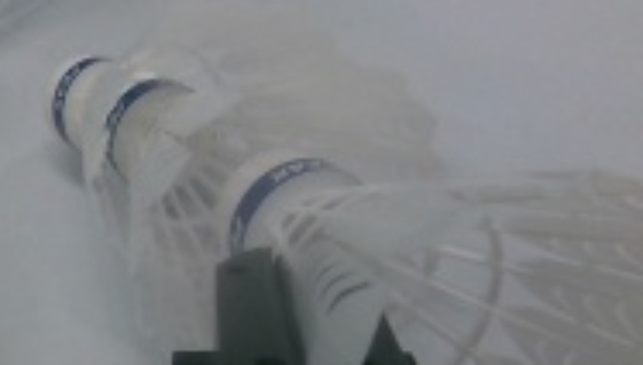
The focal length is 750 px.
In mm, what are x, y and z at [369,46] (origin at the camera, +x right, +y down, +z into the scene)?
(13, -38, 221)

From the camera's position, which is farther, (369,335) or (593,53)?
(593,53)

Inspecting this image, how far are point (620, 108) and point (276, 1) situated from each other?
0.354 feet

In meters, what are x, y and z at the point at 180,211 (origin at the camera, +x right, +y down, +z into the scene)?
(-0.027, 0.005, 0.139)

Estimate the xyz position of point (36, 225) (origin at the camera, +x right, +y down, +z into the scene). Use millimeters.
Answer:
(-73, 11, 184)

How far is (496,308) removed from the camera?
4.86 inches

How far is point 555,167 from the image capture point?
0.180m

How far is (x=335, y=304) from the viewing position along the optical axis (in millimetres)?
92

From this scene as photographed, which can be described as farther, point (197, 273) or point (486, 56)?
point (486, 56)

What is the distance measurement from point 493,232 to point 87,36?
0.552ft

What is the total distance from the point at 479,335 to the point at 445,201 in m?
0.022

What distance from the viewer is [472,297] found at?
0.403ft

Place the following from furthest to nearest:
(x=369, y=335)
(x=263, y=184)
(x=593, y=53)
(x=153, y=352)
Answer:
(x=593, y=53) > (x=153, y=352) > (x=263, y=184) > (x=369, y=335)

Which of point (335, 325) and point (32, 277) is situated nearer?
point (335, 325)

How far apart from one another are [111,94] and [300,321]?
0.097 metres

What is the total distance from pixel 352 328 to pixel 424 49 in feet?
0.469

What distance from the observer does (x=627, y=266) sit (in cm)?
12.9

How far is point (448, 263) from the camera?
12.1 centimetres

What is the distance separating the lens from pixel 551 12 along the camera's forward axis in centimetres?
22.3

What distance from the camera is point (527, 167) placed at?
18.1 cm

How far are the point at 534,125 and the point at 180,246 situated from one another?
96 millimetres

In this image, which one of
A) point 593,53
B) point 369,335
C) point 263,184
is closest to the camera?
point 369,335

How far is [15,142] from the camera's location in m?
0.209
